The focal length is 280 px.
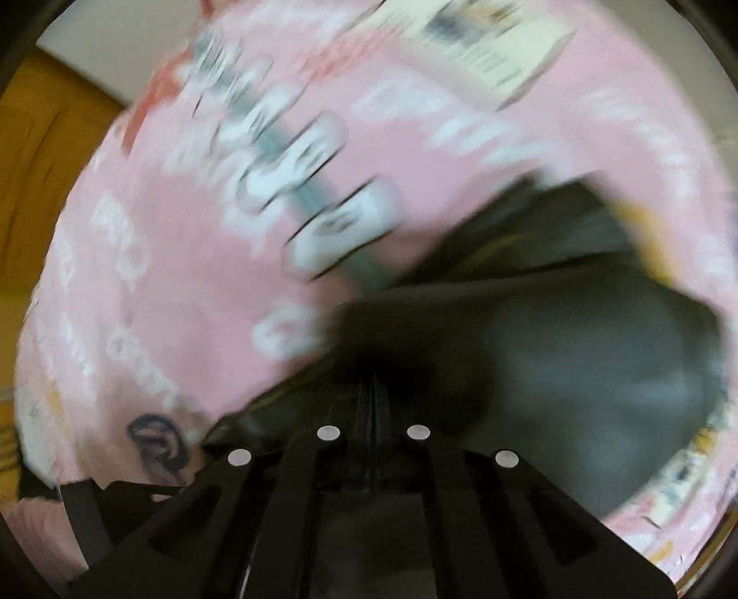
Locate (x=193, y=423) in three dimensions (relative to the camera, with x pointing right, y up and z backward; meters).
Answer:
(-0.161, -0.110, -0.203)

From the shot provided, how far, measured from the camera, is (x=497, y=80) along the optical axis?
16.4 cm

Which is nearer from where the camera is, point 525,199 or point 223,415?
point 525,199

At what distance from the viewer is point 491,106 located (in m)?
0.166

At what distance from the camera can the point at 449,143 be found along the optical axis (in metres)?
0.171

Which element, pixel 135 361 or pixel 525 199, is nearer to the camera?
pixel 525 199

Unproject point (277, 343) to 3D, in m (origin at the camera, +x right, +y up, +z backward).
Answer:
(-0.065, -0.028, -0.188)

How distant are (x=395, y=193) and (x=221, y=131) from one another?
0.543 ft

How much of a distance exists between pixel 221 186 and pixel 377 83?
0.488 feet

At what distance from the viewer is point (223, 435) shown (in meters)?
0.195

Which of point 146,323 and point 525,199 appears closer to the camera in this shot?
point 525,199

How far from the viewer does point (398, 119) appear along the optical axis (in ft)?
0.568

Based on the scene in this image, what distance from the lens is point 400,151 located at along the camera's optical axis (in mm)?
174

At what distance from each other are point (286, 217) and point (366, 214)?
0.056 metres

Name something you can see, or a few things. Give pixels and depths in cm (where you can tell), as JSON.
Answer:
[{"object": "pink blanket", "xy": [185, 277], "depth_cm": 19.7}, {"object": "dark garment", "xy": [577, 360]}]

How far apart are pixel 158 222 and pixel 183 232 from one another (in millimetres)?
40

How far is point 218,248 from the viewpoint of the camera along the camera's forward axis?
0.628 ft

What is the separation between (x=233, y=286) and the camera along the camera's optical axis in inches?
7.52
